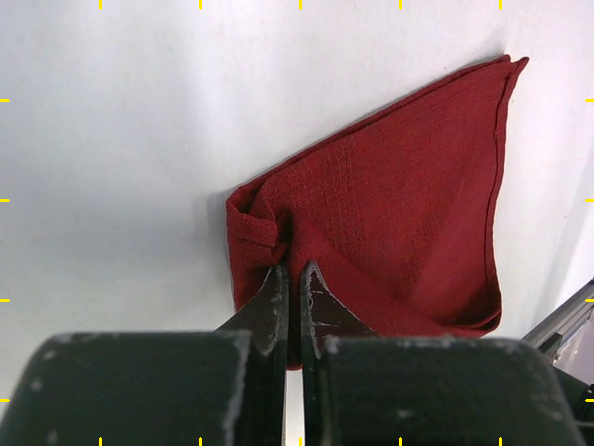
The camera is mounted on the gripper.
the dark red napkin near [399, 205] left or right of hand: right
